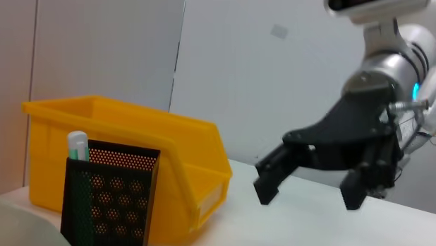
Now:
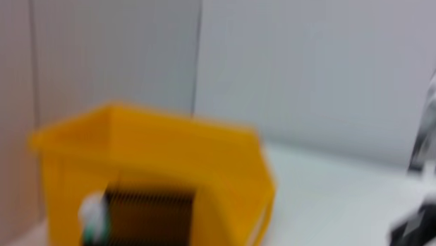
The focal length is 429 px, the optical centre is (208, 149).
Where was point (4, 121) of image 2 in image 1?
[8, 84]
